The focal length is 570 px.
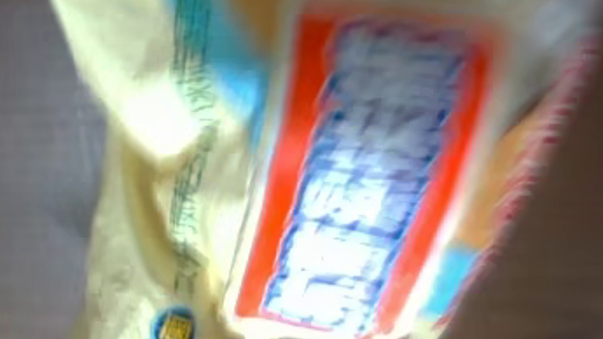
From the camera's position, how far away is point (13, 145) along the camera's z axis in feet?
0.549

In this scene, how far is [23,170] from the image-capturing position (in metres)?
0.171

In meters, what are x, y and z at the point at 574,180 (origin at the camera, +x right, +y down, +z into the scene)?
(0.088, 0.004, 0.190)

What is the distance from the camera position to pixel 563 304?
217mm

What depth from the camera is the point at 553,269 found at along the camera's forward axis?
0.208m

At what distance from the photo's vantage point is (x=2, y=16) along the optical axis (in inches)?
5.88

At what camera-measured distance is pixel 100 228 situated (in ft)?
0.593

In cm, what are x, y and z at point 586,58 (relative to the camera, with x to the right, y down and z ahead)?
(8.1, -3.1, 16.9)

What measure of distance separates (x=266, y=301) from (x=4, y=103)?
99 millimetres

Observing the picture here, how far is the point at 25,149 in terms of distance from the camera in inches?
6.63

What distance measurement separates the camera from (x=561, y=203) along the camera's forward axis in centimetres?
19.4

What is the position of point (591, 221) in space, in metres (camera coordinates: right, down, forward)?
(0.098, 0.018, 0.198)

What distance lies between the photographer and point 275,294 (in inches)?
4.83

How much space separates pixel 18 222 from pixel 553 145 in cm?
17.4
